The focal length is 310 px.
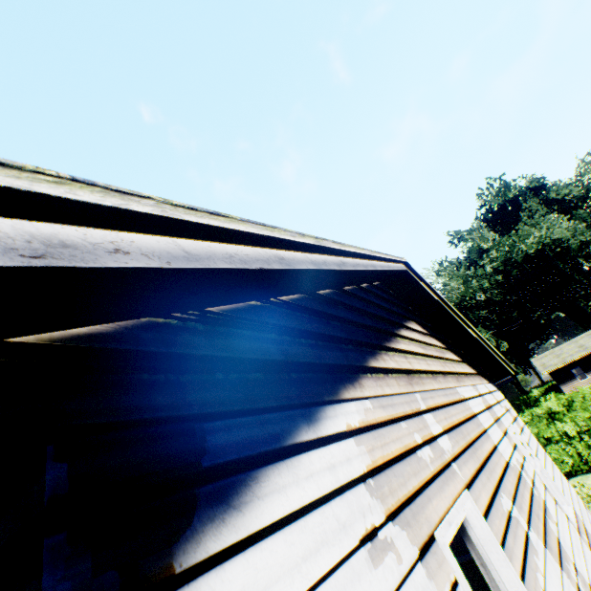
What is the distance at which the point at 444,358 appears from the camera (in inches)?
229

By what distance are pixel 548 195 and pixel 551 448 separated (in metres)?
63.6

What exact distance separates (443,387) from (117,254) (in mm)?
4694

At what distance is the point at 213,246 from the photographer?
3.89 feet

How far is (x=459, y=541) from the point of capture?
8.23m

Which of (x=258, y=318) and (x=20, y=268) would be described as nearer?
(x=20, y=268)

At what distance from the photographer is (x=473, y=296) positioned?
55877 millimetres

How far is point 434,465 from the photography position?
8.68ft

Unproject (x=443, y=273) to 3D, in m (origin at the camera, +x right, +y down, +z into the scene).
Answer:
(34.69, -5.01, 72.53)

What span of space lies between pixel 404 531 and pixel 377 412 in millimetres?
807

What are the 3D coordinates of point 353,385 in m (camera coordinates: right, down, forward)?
(0.46, 0.73, 2.46)

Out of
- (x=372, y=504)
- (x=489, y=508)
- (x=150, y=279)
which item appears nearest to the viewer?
(x=150, y=279)

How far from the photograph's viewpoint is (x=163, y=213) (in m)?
0.91

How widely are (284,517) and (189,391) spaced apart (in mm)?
665

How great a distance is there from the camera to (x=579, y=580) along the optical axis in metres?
3.53

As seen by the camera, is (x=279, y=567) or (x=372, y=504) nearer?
(x=279, y=567)

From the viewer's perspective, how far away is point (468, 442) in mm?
3706

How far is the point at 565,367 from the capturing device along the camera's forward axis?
38713 millimetres

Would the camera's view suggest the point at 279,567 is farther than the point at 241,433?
No

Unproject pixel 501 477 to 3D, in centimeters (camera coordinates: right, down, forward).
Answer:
(255, 226, 380)

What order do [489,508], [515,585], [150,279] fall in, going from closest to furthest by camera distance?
[150,279], [515,585], [489,508]

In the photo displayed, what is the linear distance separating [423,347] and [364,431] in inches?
132

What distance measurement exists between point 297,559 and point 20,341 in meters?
1.30
